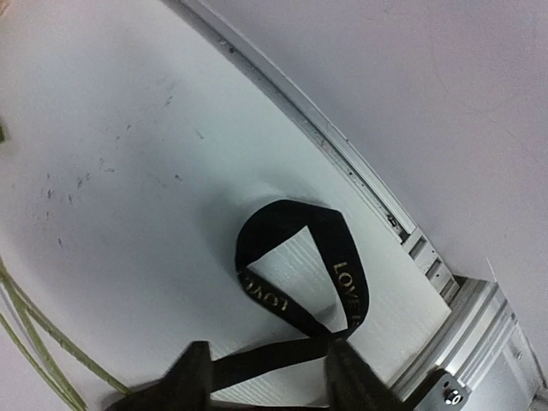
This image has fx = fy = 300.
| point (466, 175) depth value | 5.7 in |
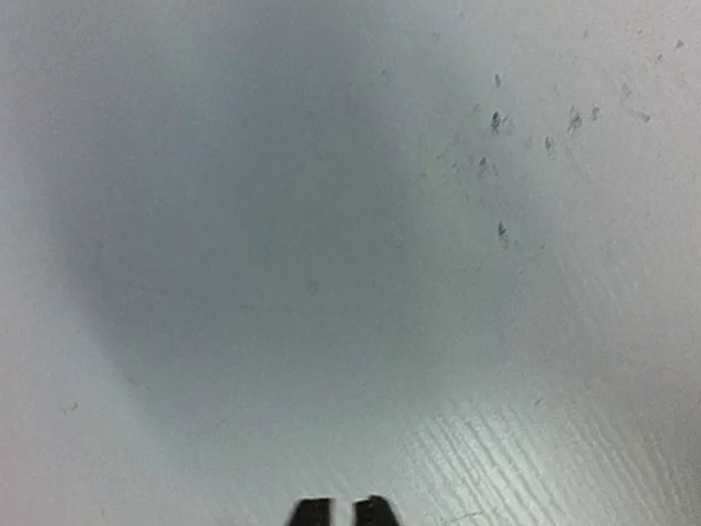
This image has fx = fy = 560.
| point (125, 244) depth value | 6.8 in |
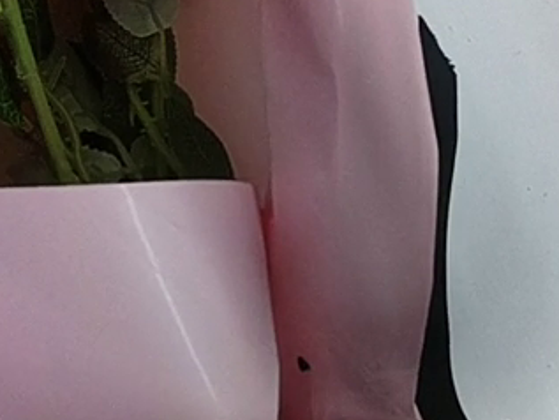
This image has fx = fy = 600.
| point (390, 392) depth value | 4.3 in |
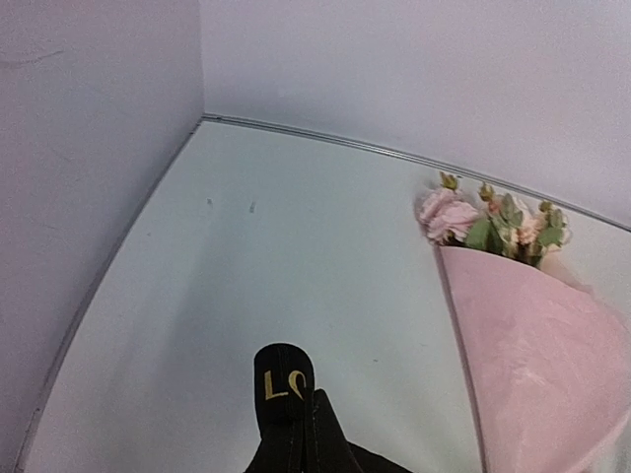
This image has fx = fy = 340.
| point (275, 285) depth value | 15.5 in |
